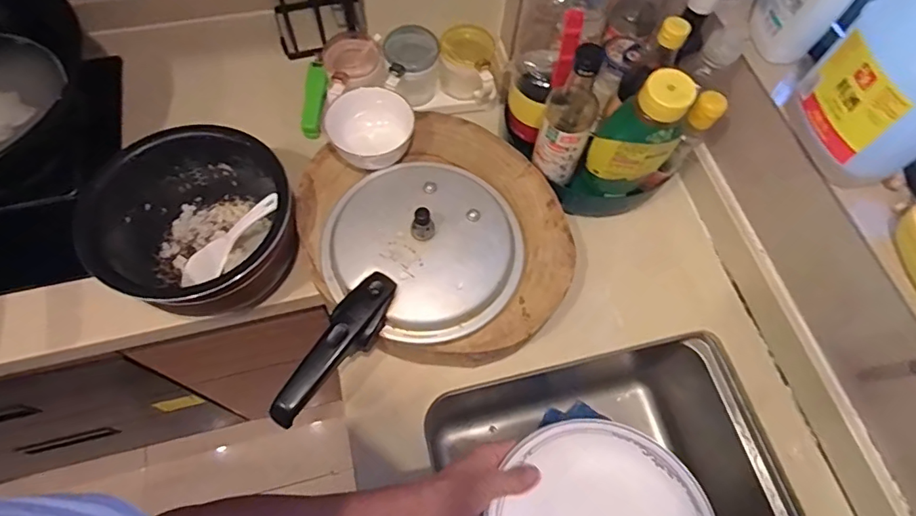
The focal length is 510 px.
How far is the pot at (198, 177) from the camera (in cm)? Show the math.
Endpoints: (72, 225), (296, 226)
Real span: about 28.1 cm
Span in the image = sqrt((296 - 72)^2 + (226 - 225)^2) = 224 px
Distance from the camera = focal length * real span / span in the image = 510 * 28.1 / 224 = 64.0 cm
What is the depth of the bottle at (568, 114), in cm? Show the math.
Endpoints: (592, 42), (551, 182)
Real span: about 18.1 cm
Span in the image = sqrt((592 - 551)^2 + (182 - 42)^2) = 146 px
Distance from the camera = focal length * real span / span in the image = 510 * 18.1 / 146 = 63.2 cm
